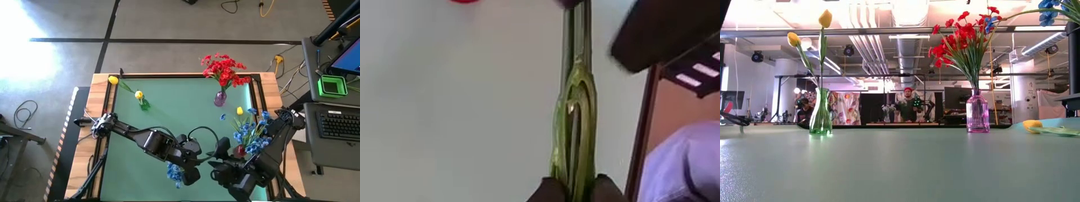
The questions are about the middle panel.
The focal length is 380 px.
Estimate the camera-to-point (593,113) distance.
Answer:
about 10.4 cm
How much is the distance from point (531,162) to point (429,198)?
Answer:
about 10.4 cm
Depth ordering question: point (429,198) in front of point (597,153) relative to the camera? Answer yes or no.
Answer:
yes
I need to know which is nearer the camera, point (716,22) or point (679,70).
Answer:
point (716,22)
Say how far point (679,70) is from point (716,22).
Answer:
about 60.3 cm
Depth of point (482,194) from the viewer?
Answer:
about 34.7 cm
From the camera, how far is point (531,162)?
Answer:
about 37.3 cm
